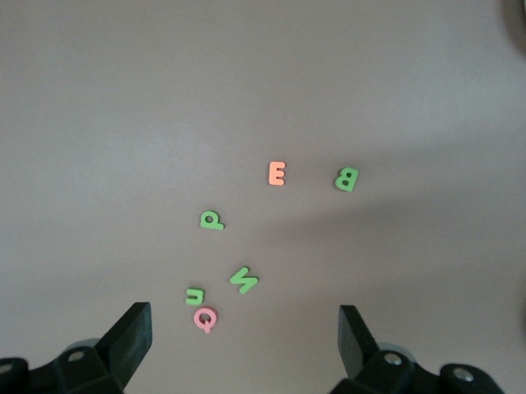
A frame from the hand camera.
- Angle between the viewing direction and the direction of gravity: 7°
